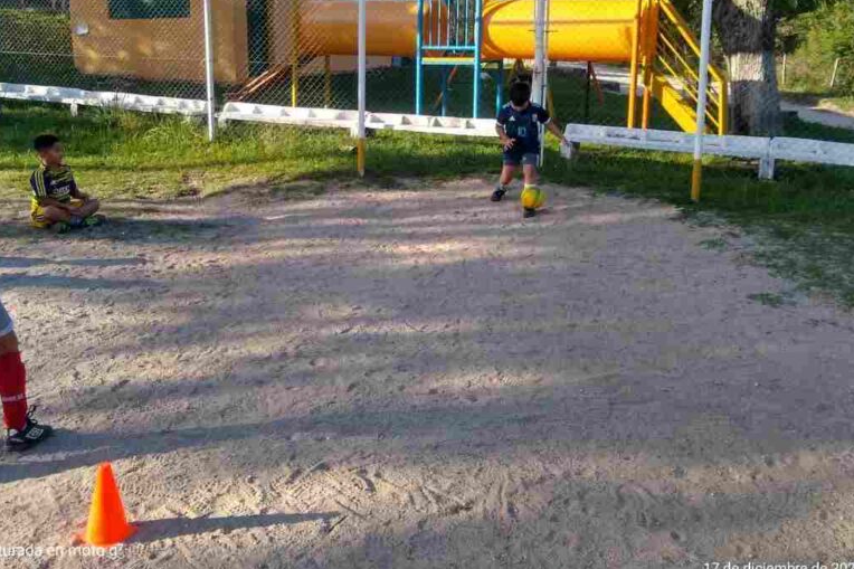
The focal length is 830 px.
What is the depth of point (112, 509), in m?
2.771
